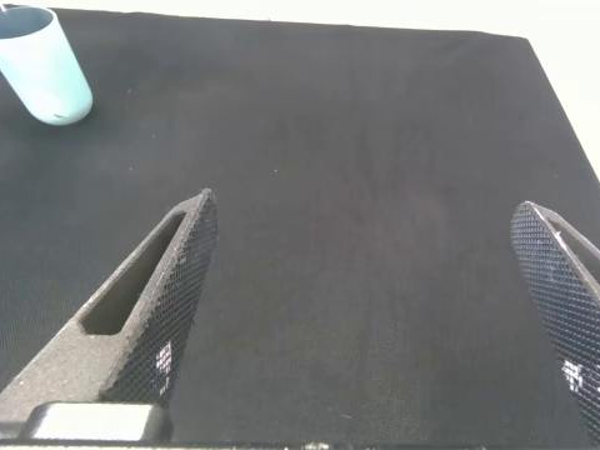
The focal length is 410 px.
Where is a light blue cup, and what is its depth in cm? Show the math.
Position in the image: (23, 26)
Endpoints: (10, 83), (68, 43)
Apparent size = sqrt((68 - 10)**2 + (83 - 43)**2) = 70 px
Physical size ~ 7.2 cm
Depth = focal length * physical size / apparent size = 410 * 7.2 / 70 = 42.2 cm
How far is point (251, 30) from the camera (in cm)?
61.6
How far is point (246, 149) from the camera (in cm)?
43.8
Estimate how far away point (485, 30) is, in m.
0.632
